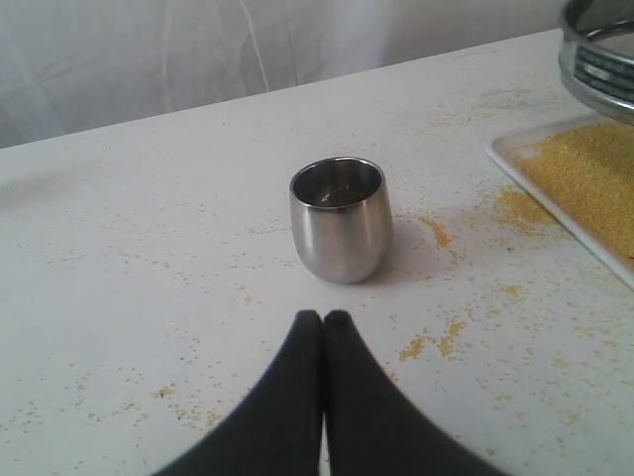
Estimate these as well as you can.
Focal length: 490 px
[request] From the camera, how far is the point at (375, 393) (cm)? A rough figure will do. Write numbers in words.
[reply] Eight centimetres
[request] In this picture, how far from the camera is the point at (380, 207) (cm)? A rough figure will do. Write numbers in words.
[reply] Thirty-two centimetres
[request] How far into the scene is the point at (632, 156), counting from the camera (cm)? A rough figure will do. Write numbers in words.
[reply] Forty-four centimetres
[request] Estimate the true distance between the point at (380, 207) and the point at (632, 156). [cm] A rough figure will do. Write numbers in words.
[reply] Twenty-seven centimetres
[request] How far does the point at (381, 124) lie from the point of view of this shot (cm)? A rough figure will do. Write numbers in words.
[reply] Fifty-six centimetres
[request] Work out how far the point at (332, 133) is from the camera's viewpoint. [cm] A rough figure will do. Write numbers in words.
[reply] Fifty-six centimetres
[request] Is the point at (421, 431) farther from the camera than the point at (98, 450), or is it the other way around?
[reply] The point at (98, 450)
